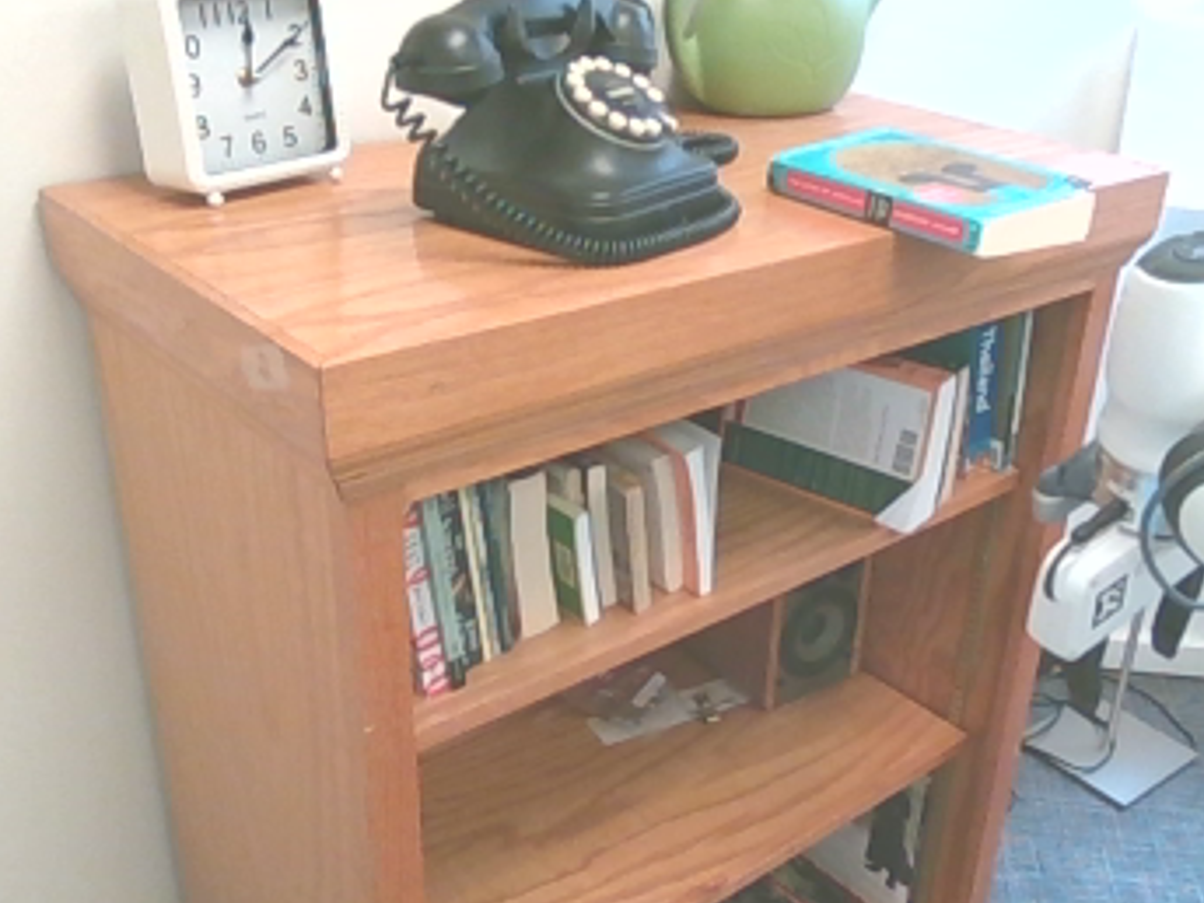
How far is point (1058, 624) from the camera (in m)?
0.88
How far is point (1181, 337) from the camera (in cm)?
77.3
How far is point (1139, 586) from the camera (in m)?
0.90
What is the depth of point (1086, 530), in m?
0.85
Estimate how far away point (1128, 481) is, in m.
0.85
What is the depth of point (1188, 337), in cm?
77.1
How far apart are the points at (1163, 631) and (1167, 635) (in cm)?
0.3
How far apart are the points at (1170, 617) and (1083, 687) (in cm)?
9.3
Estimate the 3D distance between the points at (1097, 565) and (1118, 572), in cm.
3.3
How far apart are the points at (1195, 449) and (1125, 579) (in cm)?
18.4
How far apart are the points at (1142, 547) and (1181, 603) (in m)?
0.13
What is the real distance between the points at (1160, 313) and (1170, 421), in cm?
6.8
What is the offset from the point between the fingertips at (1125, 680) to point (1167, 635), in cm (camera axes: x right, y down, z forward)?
3.1, -3.2, 0.3
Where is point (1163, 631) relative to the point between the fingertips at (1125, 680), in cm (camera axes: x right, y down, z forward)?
2.9, -3.5, 0.4
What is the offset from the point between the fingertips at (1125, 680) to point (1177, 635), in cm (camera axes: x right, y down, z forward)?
3.5, -3.3, -0.6
